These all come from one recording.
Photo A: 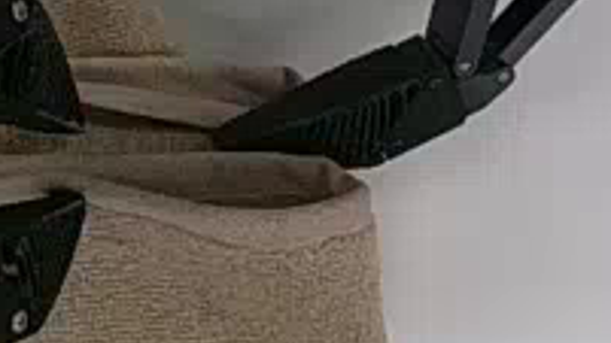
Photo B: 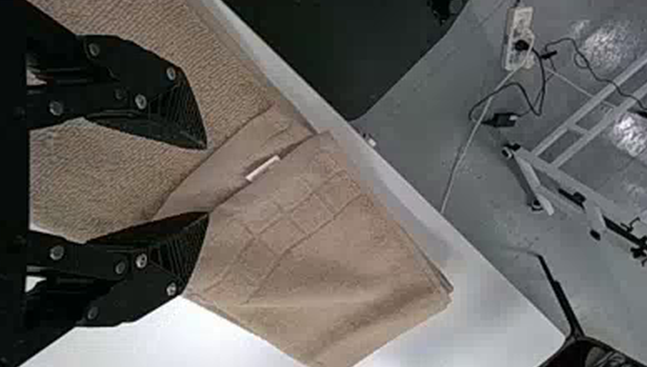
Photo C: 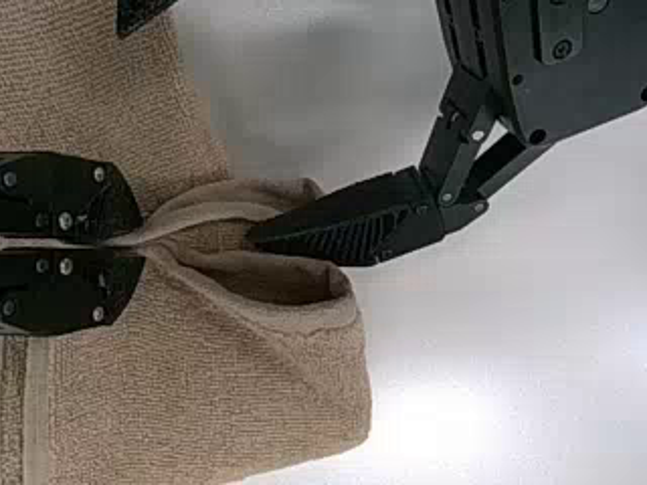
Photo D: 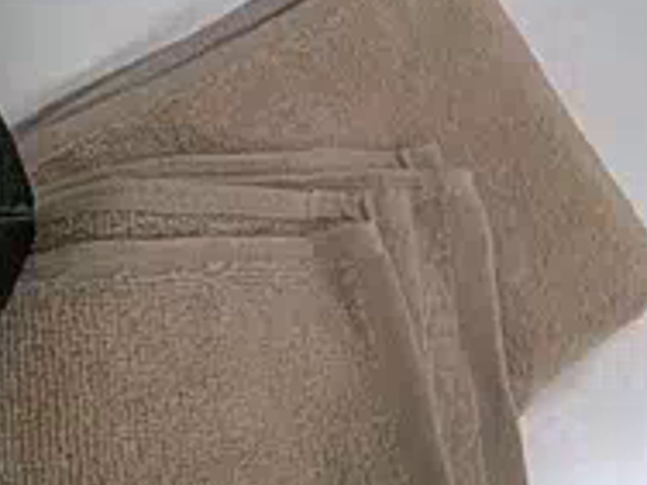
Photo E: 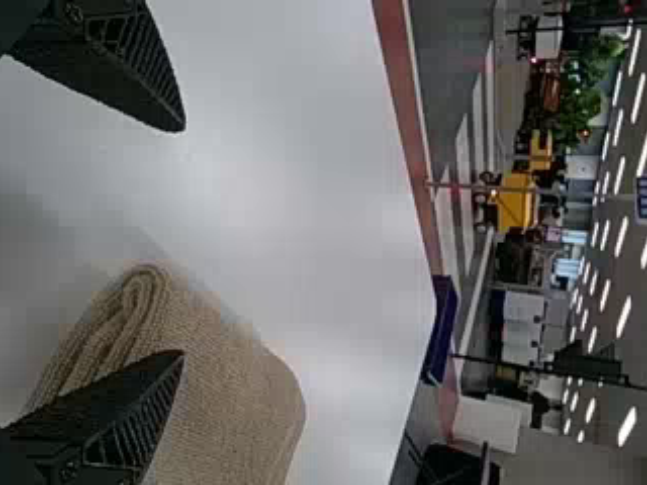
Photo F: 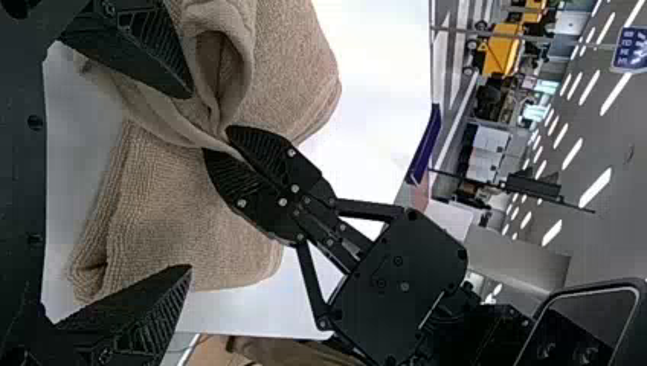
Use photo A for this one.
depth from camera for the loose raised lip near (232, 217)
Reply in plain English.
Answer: The camera sees the loose raised lip near (232, 217) at a depth of 213 mm.
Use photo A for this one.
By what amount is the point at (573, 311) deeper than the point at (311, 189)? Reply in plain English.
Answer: The range offset of the point at (573, 311) beyond the point at (311, 189) is 105 mm.
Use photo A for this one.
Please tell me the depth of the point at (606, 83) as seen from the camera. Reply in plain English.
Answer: The depth of the point at (606, 83) is 323 mm.
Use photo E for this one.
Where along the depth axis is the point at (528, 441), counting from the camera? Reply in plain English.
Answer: The depth of the point at (528, 441) is 5898 mm.
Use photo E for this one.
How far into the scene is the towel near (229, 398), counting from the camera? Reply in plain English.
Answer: From the lens, the towel near (229, 398) is about 273 mm away.
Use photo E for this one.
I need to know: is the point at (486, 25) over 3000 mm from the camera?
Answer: yes
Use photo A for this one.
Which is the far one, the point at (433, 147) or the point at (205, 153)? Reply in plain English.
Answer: Between the point at (205, 153) and the point at (433, 147), the one that lies farther from the camera is the point at (433, 147).
